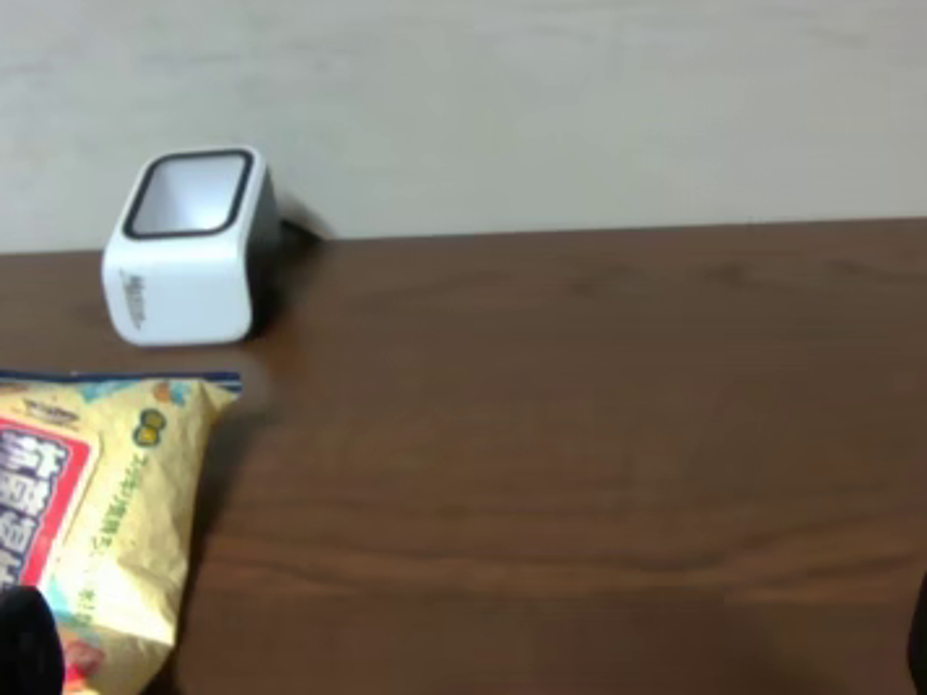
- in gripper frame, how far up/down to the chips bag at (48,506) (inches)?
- down: 4.7 inches
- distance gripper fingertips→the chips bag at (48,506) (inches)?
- 11.2 inches
